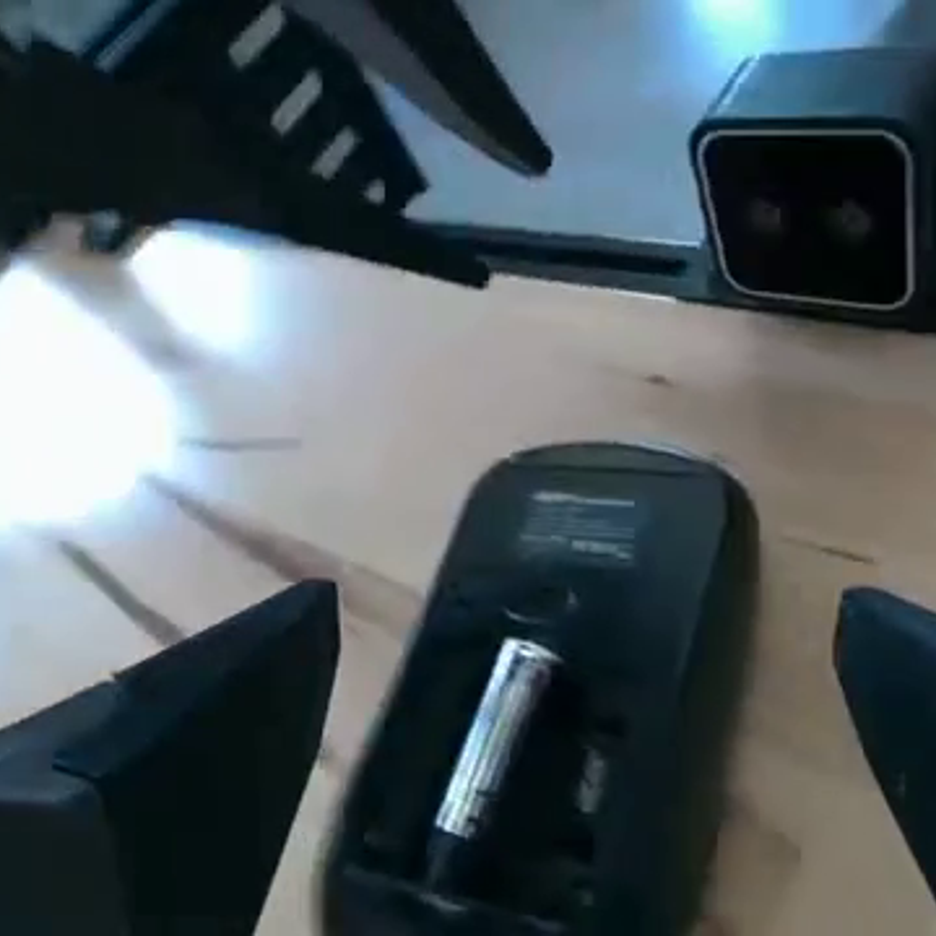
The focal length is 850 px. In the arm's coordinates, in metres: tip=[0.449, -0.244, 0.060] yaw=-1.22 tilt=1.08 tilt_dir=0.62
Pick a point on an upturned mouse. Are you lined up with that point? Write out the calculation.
Upturned mouse: pixel (562, 682)
Spot straight below the gripper: (679, 716)
Offset right in the image ≈ -0.018 m
Offset up in the image ≈ 0.008 m
Image right, in the arm's axes = (cos(yaw), sin(yaw)) = (cos(-1.22), sin(-1.22)) = (0.344, -0.939)
Image up, in the arm's axes = (-sin(yaw), cos(yaw)) = (0.939, 0.344)
Move = offset right × image right + offset up × image up = -0.018 × (0.344, -0.939) + 0.008 × (0.939, 0.344) = (0.001, 0.020) m
Target = tip + move = (0.449, -0.244) + (0.001, 0.020) = (0.450, -0.224) m
Length of the move = √(0.001² + 0.020²) = 0.02002 m
Lined up (within 0.02 m)? 0.02002 ≥ 0.02, so no
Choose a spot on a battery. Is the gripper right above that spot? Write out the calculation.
Battery: pixel (495, 742)
Spot straight below the gripper: (679, 716)
Offset right in the image ≈ -0.028 m
Offset up in the image ≈ -0.003 m
Image right, in the arm's axes = (cos(yaw), sin(yaw)) = (cos(-1.22), sin(-1.22)) = (0.344, -0.939)
Image up, in the arm's axes = (-sin(yaw), cos(yaw)) = (0.939, 0.344)
Move = offset right × image right + offset up × image up = -0.028 × (0.344, -0.939) + (-0.003) × (0.939, 0.344) = (-0.012, 0.025) m
Target = tip + move = (0.449, -0.244) + (-0.012, 0.025) = (0.437, -0.219) m
Length of the move = √((-0.012)² + 0.025²) = 0.028 m
Lined up (within 0.02 m)? 0.028 ≥ 0.02, so no
